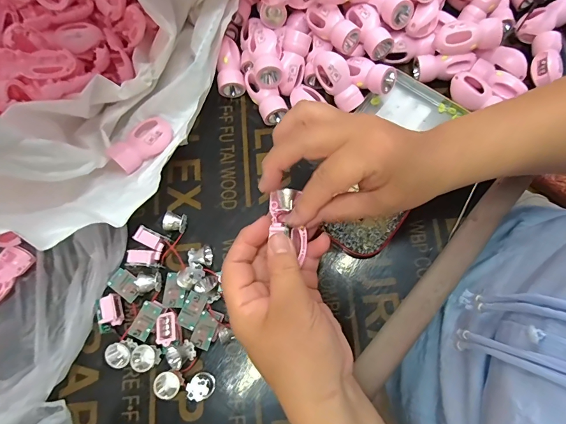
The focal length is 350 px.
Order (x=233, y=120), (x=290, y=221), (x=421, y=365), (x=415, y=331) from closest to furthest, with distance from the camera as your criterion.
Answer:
(x=290, y=221) → (x=415, y=331) → (x=421, y=365) → (x=233, y=120)

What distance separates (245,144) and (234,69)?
0.083 metres

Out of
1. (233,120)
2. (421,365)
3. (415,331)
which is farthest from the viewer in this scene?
(233,120)

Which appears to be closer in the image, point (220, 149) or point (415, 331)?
point (415, 331)

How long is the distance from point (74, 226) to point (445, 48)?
1.303ft

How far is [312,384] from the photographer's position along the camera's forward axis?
0.223 metres

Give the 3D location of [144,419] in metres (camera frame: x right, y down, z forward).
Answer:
(-0.127, 0.194, 0.345)

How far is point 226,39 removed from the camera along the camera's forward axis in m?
0.407

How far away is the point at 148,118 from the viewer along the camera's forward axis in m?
0.386

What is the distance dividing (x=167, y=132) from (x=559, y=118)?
0.364 metres

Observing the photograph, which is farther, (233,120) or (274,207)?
(233,120)

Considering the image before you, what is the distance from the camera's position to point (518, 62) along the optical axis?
1.225 feet

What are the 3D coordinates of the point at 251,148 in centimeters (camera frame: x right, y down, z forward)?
(-3.4, -7.1, 40.6)

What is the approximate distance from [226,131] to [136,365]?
0.254 metres

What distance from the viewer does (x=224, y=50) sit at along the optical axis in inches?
15.86

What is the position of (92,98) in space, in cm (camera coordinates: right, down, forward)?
(-18.5, -11.1, 37.0)

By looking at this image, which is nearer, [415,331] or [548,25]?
[415,331]

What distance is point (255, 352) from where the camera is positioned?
238mm

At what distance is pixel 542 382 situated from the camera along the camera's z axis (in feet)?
0.593

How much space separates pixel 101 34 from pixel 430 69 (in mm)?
359

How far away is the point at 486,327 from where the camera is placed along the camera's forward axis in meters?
0.275

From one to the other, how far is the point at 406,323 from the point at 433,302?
0.114 feet

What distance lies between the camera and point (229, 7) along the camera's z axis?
1.253ft
